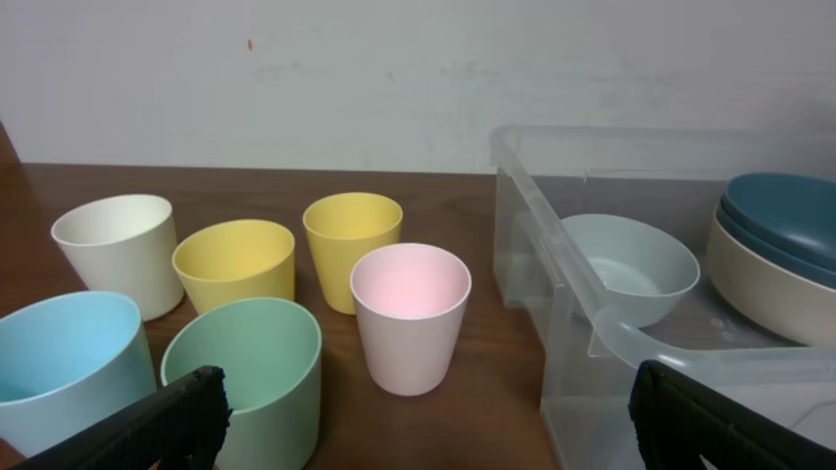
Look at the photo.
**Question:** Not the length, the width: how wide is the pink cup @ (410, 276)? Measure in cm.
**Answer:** Maybe 6.5 centimeters.

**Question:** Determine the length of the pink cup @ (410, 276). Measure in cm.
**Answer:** It measures roughly 9.8 centimeters.

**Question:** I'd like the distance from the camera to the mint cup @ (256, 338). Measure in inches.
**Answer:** Its depth is about 10.0 inches.

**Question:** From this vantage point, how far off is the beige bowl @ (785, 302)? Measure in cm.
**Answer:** It's 30.5 centimeters away.

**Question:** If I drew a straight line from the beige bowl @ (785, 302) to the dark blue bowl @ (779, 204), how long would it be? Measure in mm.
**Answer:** The distance is about 79 millimeters.

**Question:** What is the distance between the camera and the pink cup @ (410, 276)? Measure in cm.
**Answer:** It's roughly 30.4 centimeters from the lens.

